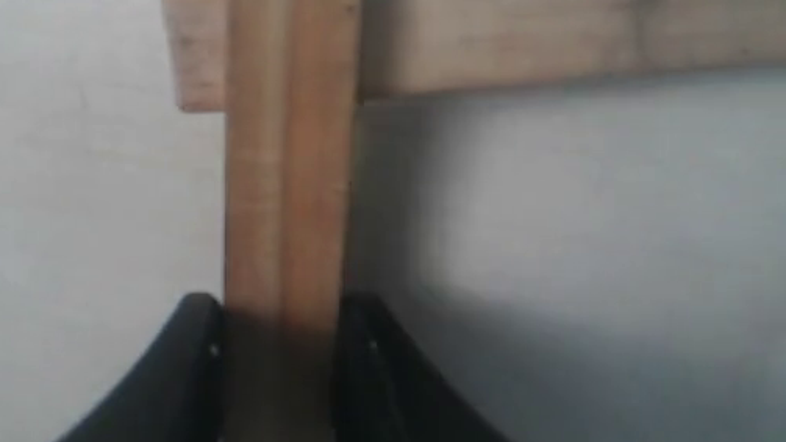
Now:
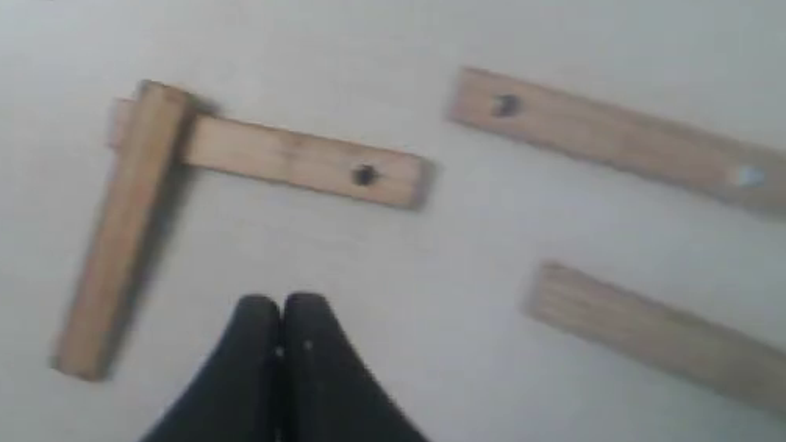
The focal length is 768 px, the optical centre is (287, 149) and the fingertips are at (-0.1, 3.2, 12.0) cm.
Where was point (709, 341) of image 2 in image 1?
out of view
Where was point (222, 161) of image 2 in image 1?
[473, 67]
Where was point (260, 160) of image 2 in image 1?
[563, 37]
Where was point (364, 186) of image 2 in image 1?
out of view
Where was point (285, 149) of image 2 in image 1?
out of view
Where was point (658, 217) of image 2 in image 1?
out of view
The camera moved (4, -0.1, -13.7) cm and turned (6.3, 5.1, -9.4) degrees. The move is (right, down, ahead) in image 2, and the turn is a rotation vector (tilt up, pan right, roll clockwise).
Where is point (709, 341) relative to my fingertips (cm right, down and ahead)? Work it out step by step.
Same point in image 1: out of view, so can't triangulate
Depth by eye ≈ 24.0 cm
Right of the camera ≈ 13.0 cm
Down from the camera ≈ 5.9 cm
Offset = (right, down, depth) - fingertips = (13.0, 5.9, 24.0) - (-0.1, 3.2, 12.0) = (13.1, 2.7, 12.0) cm
If I closed now, would that point be between the fingertips? no
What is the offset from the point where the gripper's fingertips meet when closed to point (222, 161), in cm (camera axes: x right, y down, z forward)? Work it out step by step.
Same point in image 1: (473, 67)
Lens distortion: small
Without the rotation = (473, 67) rotated by (-6.3, -5.1, 9.4) degrees = (405, 177)
Parallax in x = 405 - 222 = 183 px
Pixels from centre = 405 - 287 = 118 px
Depth = (focal length × move right - pixels from centre × move ahead) / parallax = (768 × 4 - 118 × (-13.7)) / 183 = (3072 - (-1616.6)) / 183 = 4688.6 / 183 = 25.6 cm
Right of the camera = (x - centre x) × depth / focal length = (222 - 287) × 25.6 / 768 = -2.2 cm
Down from the camera = (y - centre y) × depth / focal length = (161 - 149) × 25.6 / 768 = 0.4 cm
Offset = (right, down, depth) - fingertips = (-2.2, 0.4, 25.6) - (-0.1, 3.2, 12.0) = (-2.1, -2.8, 13.6) cm
If I closed now, would that point be between the fingertips? no
